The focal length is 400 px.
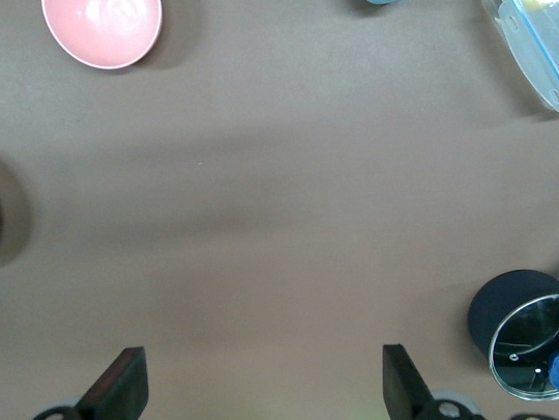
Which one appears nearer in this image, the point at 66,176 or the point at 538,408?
the point at 66,176

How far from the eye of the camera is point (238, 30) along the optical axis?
20.35 inches

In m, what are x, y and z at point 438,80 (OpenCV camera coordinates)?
(0.213, -0.174, 0.525)

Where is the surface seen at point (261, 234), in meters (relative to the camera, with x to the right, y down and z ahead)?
(-0.026, 0.036, 0.594)

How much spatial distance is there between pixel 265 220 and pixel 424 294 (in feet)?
0.895

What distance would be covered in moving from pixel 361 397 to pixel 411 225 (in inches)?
12.25

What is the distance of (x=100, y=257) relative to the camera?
0.614m

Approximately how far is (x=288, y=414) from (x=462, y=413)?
0.655m

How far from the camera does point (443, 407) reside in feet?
0.345

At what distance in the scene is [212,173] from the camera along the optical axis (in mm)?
571

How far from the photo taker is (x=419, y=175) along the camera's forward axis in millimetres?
562

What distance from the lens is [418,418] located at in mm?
105

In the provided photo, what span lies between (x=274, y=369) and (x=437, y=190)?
0.384 m

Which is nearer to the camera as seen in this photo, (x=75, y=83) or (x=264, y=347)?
(x=75, y=83)

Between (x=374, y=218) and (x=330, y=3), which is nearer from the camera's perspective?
(x=330, y=3)

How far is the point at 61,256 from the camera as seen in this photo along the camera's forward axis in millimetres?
616

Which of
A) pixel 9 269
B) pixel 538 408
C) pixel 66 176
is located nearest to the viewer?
pixel 66 176

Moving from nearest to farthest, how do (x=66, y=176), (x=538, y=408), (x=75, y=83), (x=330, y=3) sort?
(x=330, y=3)
(x=75, y=83)
(x=66, y=176)
(x=538, y=408)

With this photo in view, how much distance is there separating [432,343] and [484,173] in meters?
0.283

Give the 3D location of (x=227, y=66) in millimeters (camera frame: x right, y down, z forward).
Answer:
(-69, -190, 530)

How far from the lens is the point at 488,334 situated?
55.7 centimetres

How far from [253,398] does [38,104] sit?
1.826 feet

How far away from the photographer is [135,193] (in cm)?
58.4
